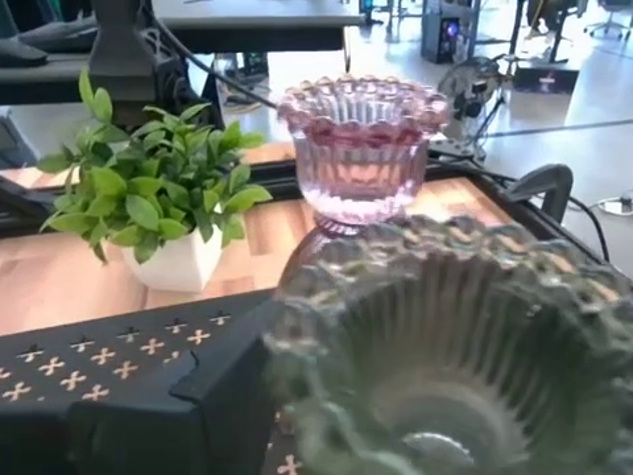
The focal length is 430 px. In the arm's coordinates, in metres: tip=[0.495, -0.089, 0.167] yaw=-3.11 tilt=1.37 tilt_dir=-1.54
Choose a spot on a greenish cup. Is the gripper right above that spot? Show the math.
Greenish cup: at (478, 329)
Spot straight below the gripper: below the image
Gap right in the image ≈ 0.010 m
Gap up in the image ≈ -0.027 m, after correcting for the viewing angle (in raw pixels, the point is above the landing spot)
Image right, in the arm's axes = (cos(yaw), sin(yaw)) = (cos(-3.11), sin(-3.11)) = (-1.000, -0.032)
Image up, in the arm's axes = (-sin(yaw), cos(yaw)) = (0.032, -1.000)
Move = gap right × image right + gap up × image up = 0.010 × (-1.000, -0.032) + (-0.027) × (0.032, -1.000) = (-0.011, 0.027) m
Goal = tip + move = (0.495, -0.089) + (-0.011, 0.027) = (0.484, -0.062) m
Length of the move = √((-0.011)² + 0.027²) = 0.029 m
Lined up (within 0.02 m)? 0.029 ≥ 0.02, so no
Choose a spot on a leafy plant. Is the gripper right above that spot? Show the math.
Leafy plant: at (148, 185)
Spot straight below the gripper: below the image
Gap right in the image ≈ -0.150 m
Gap up in the image ≈ 0.181 m
Image right, in the arm's axes = (cos(yaw), sin(yaw)) = (cos(-3.11), sin(-3.11)) = (-1.000, -0.032)
Image up, in the arm's axes = (-sin(yaw), cos(yaw)) = (0.032, -1.000)
Move = gap right × image right + gap up × image up = -0.150 × (-1.000, -0.032) + 0.181 × (0.032, -1.000) = (0.156, -0.176) m
Goal = tip + move = (0.495, -0.089) + (0.156, -0.176) = (0.651, -0.265) m
Length of the move = √(0.156² + (-0.176)²) = 0.235 m
Lined up (within 0.02 m)? 0.235 ≥ 0.02, so no
